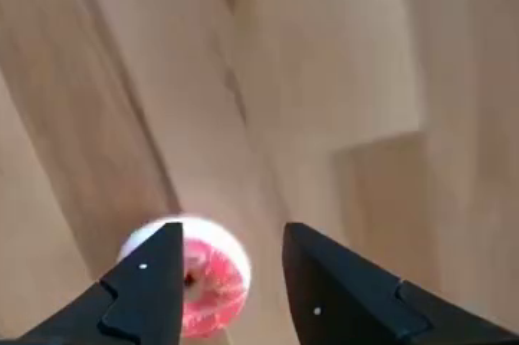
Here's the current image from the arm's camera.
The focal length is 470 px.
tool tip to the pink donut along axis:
5cm
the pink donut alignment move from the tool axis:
Left 0cm; down 4cm
